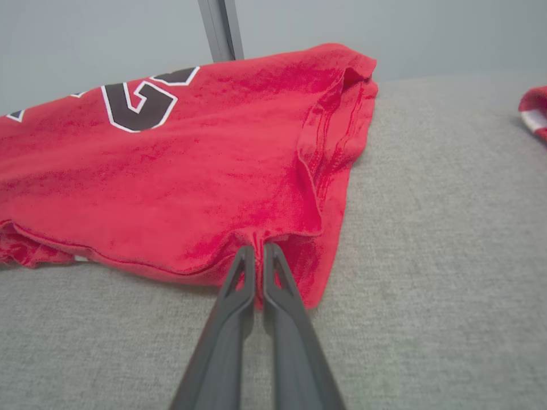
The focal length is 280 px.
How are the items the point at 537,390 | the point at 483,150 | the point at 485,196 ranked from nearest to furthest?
1. the point at 537,390
2. the point at 485,196
3. the point at 483,150

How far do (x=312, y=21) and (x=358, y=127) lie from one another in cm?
43.5

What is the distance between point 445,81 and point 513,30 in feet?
1.38

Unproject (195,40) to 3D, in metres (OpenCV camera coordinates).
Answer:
(-0.158, -0.327, 0.569)

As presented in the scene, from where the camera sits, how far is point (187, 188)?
0.502 feet

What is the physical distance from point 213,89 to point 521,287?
0.22 m

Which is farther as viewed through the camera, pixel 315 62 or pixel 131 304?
pixel 315 62

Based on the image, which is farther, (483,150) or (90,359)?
(483,150)

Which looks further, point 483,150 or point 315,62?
point 315,62

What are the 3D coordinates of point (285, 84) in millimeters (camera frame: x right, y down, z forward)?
(8, -100, 243)

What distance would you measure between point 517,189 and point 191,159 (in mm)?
184

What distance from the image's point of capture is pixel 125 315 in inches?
4.87

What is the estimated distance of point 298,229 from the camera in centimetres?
13.4

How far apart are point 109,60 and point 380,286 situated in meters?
0.70

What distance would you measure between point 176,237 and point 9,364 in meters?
0.10

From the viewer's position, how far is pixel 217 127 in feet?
0.63

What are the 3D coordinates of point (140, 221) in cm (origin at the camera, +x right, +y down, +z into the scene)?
(-6.8, 0.8, 13.7)

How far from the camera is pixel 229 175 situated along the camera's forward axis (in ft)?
0.52

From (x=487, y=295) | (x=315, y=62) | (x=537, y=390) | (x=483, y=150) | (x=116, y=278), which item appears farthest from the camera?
(x=315, y=62)

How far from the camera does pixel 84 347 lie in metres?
0.12

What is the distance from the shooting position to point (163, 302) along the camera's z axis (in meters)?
0.13

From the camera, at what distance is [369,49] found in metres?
0.57

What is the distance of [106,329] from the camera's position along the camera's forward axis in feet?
0.39
